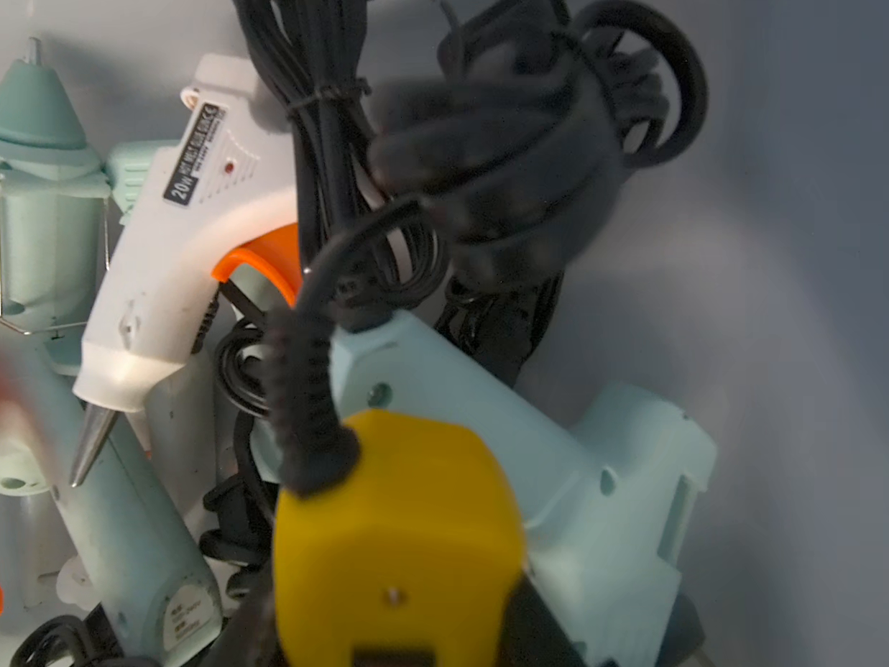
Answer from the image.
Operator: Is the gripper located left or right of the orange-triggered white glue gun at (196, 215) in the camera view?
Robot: right
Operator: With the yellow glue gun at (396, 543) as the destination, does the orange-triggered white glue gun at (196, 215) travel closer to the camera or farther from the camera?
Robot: closer
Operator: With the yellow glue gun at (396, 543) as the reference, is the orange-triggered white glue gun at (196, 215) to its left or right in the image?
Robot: left
